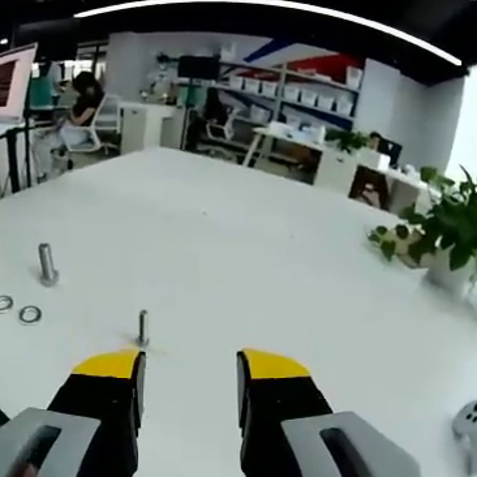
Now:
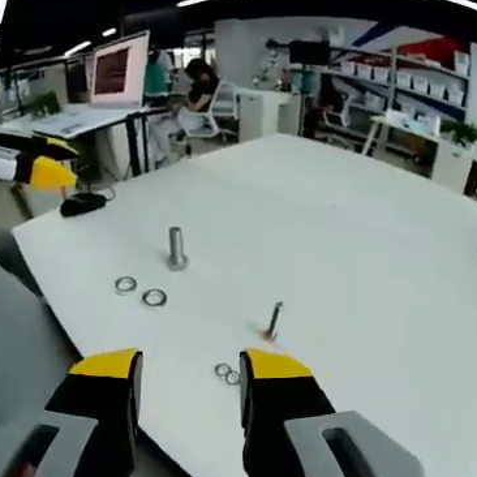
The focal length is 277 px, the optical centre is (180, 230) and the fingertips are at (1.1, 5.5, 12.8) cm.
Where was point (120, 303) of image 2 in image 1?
out of view
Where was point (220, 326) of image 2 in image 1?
[91, 338]
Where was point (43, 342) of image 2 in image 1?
out of view
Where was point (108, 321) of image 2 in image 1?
out of view
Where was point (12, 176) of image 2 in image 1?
out of view
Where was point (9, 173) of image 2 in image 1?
out of view
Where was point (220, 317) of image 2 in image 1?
[92, 328]
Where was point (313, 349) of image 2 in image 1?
[188, 351]
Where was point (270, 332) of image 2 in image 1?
[141, 339]
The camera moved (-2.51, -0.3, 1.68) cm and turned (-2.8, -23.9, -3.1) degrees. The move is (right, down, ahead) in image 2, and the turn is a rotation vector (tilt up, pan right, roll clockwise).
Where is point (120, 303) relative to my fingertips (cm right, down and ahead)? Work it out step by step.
Same point in image 1: out of view, so can't triangulate
Depth ~ 36.6 cm
Right of the camera ~ -8.3 cm
Down from the camera ~ 10.1 cm
Offset = (right, down, depth) - fingertips = (-8.3, 10.1, 36.6) - (1.1, 5.5, 12.8) = (-9.4, 4.6, 23.8) cm
Between the fingers? no
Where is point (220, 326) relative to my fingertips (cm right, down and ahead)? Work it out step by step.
Same point in image 1: (91, 338)
Lens distortion: too large to triangulate
Depth ~ 32.4 cm
Right of the camera ~ 5.0 cm
Down from the camera ~ 11.9 cm
Offset = (right, down, depth) - fingertips = (5.0, 11.9, 32.4) - (1.1, 5.5, 12.8) = (3.9, 6.4, 19.6) cm
Between the fingers? no
